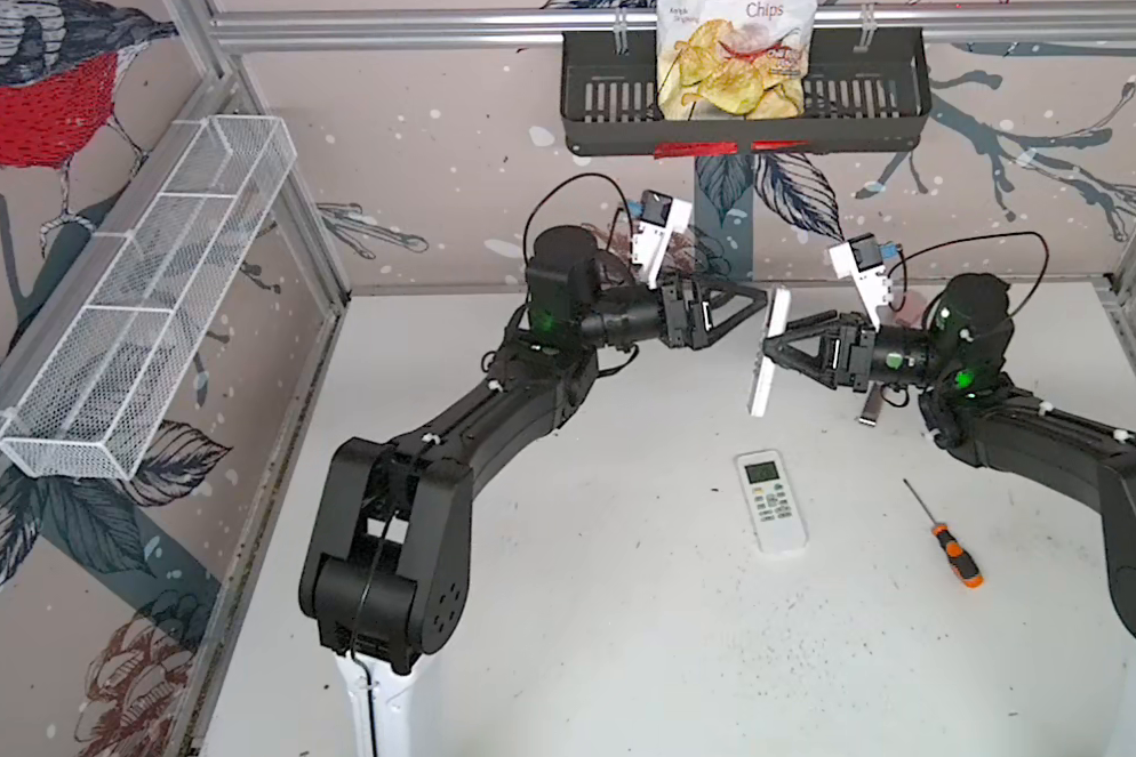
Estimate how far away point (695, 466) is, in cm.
102.5
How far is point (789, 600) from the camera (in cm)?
92.3
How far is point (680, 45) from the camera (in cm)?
88.5
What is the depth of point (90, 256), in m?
0.763
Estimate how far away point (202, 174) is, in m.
0.904
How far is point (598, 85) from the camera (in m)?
0.965
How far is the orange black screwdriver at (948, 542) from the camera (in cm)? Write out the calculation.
Opposite edges: (918, 495), (977, 589)
Physical size ≈ 12.6 cm
Apparent size = √((977 - 918)² + (589 - 495)²) = 111 px
Focal length ≈ 830 px
Distance = focal length · physical size / apparent size = 830 · 12.6 / 111 = 94.2 cm
